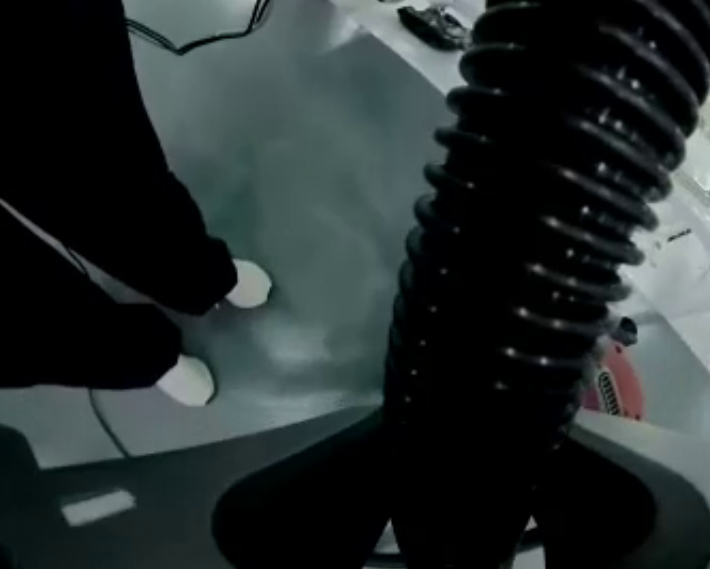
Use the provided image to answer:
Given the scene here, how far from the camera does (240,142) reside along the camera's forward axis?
0.874 meters

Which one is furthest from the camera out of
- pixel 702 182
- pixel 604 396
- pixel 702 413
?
pixel 702 413

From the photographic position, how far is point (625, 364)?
399 mm

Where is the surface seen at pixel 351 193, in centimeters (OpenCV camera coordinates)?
(-1.5, -24.6, 88.5)

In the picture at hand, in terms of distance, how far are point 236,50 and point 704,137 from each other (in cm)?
182.3

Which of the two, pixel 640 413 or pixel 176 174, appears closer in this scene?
pixel 640 413

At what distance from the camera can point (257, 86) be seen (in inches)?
36.31

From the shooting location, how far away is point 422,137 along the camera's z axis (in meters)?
0.949

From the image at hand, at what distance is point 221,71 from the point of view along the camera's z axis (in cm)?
92.4

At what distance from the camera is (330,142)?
0.905 metres

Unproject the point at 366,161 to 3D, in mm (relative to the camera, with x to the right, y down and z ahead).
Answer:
(22, -352, 908)

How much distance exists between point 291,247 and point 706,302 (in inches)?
57.23

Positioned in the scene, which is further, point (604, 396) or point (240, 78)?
point (240, 78)

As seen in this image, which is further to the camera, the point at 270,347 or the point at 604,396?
the point at 270,347

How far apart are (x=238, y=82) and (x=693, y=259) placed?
2297mm

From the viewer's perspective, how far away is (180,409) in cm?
73.8

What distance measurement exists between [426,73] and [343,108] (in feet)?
1.761

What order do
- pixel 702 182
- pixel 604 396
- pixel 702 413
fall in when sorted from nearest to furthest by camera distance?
pixel 604 396, pixel 702 182, pixel 702 413

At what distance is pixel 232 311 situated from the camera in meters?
0.793

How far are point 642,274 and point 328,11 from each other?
1.766 metres

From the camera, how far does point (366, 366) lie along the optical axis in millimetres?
799

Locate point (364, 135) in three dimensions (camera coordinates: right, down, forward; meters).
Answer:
(0.012, -0.441, 0.924)

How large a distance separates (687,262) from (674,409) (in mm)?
900
